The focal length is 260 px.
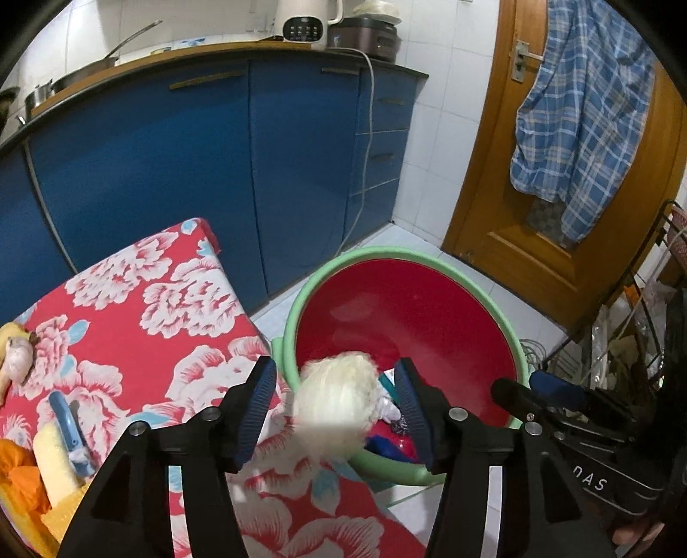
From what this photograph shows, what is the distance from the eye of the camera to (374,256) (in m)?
0.296

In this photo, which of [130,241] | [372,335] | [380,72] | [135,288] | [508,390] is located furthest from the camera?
[380,72]

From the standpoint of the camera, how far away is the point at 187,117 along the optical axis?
36.1 centimetres

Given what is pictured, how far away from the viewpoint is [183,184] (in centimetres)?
44.4

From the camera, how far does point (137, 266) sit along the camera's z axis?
24.6 cm

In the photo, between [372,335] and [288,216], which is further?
[288,216]

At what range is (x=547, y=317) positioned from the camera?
3.131 ft

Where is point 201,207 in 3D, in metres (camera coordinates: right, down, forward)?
(-0.302, -0.192, 0.510)

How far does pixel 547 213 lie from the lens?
29.74 inches

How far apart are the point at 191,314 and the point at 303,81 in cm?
60.5

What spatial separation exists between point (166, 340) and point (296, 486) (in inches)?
6.08

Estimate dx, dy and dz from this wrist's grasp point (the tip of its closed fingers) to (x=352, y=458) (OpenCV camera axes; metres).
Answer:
(0.010, 0.072, 0.018)

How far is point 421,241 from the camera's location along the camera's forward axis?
1244mm

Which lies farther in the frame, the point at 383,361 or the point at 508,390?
the point at 383,361

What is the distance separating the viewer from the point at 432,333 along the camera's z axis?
1.174 ft

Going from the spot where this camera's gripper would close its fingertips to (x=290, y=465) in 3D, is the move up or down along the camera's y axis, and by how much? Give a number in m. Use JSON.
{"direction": "down", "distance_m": 0.071}

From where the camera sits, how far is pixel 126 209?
36.9 centimetres

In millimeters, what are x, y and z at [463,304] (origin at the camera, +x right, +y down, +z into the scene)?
(155, 13, 304)

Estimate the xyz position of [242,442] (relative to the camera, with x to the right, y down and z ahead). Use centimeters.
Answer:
(-3.0, 4.7, 7.1)

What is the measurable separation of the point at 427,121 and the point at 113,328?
1.194 m

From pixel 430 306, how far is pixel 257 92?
0.548 metres

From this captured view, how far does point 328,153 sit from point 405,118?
467mm

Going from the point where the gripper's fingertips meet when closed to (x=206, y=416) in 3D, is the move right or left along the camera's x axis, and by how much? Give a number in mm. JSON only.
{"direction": "left", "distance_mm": 42}

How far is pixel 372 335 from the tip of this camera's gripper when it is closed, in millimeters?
257

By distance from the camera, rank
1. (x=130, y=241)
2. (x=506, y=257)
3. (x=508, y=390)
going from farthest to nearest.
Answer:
(x=506, y=257) > (x=130, y=241) > (x=508, y=390)

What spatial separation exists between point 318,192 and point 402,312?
1.880ft

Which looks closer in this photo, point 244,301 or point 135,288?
point 135,288
